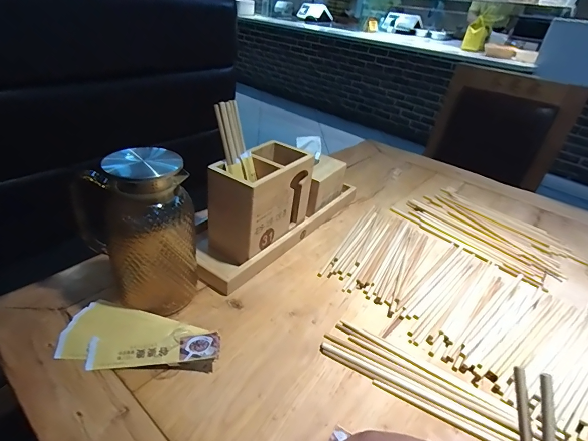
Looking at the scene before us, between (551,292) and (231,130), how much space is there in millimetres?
590

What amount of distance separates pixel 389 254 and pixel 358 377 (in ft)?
0.864

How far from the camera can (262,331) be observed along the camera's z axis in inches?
18.97

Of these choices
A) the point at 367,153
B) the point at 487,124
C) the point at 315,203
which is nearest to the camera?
the point at 315,203

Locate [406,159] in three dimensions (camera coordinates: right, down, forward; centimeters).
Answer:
(32.5, -17.5, 106.9)

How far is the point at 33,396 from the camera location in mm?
363

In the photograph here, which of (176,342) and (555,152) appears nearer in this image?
(176,342)

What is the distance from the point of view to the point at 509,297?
60.1cm

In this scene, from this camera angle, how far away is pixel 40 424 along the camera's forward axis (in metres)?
0.343

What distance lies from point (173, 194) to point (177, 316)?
0.557 ft

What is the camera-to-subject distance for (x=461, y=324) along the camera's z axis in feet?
1.738

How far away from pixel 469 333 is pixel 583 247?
443mm

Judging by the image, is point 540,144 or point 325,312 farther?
point 540,144

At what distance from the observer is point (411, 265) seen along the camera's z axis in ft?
2.095

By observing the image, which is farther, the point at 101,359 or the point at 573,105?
the point at 573,105

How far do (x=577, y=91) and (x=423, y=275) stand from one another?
43.59 inches

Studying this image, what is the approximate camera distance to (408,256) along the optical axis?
0.661 meters

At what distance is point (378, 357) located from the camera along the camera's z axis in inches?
18.57

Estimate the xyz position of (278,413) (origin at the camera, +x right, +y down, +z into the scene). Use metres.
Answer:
(-0.017, 0.211, 0.392)

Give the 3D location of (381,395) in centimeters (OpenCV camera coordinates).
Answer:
(10.1, 20.5, 43.0)

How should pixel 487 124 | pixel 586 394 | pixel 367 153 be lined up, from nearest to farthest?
1. pixel 586 394
2. pixel 367 153
3. pixel 487 124

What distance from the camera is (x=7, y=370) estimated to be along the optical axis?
1.238ft

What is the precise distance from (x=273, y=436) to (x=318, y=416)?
0.054m
